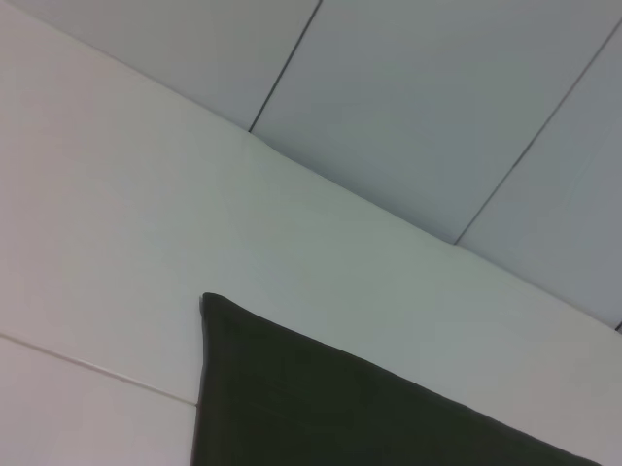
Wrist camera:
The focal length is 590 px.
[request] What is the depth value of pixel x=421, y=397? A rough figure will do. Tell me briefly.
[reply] Pixel x=421, y=397 sits 47 centimeters from the camera.
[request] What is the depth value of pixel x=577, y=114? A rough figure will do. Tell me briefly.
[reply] Pixel x=577, y=114 sits 91 centimeters from the camera.
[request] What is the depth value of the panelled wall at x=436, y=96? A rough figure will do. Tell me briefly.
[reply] The panelled wall at x=436, y=96 sits 87 centimeters from the camera.
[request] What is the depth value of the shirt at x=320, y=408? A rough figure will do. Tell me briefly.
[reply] The shirt at x=320, y=408 sits 38 centimeters from the camera.
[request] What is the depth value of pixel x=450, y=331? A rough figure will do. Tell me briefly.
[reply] Pixel x=450, y=331 sits 63 centimeters from the camera.
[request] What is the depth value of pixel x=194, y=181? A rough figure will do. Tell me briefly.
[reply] Pixel x=194, y=181 sits 60 centimeters from the camera.
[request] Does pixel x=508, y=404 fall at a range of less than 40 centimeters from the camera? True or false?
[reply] false
